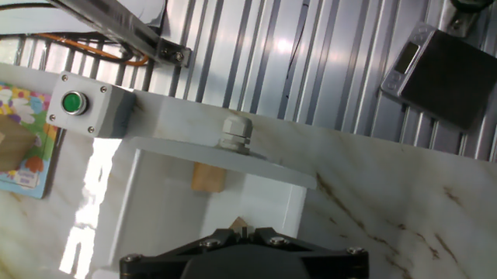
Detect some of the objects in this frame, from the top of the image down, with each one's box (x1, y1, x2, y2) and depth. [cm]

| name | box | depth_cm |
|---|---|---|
| black digital scale | [381, 22, 497, 130] | 46.1 |
| colorful children's book | [0, 82, 57, 198] | 50.4 |
| wooden block | [0, 115, 36, 171] | 46.7 |
| white plastic box | [111, 150, 307, 271] | 38.6 |
| wooden block | [191, 162, 226, 192] | 35.4 |
| wooden block | [229, 217, 248, 229] | 36.8 |

